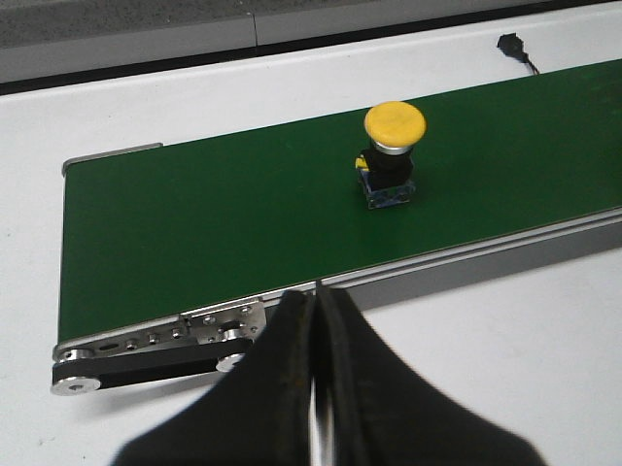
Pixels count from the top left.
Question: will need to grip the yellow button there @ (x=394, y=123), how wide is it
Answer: 4 cm

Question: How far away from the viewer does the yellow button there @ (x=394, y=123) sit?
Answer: 29 cm

